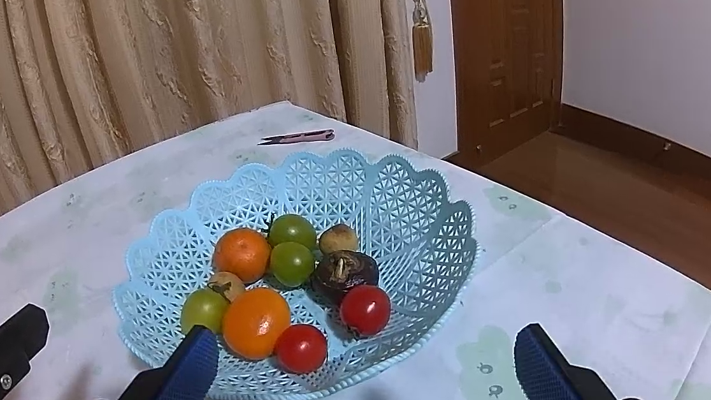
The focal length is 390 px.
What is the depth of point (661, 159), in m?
1.796
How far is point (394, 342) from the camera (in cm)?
19.5
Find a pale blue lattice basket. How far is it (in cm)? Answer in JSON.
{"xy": [400, 211], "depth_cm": 27.5}
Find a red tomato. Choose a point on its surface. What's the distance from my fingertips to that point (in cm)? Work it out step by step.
Where the fingertips would meet: at (364, 330), depth ≈ 12.9 cm
Red tomato: at (301, 349), depth ≈ 19.1 cm
Ahead = object depth - fingertip depth = 19.1 - 12.9 = 6.2 cm
Right of the fingertips ≈ -3.2 cm
Down from the fingertips ≈ 2.8 cm
Straight-line distance = √(ahead² + right² + down²) = √(6.2² + (-3.2)² + 2.8²) = 7.5 cm
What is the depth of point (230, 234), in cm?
25.8
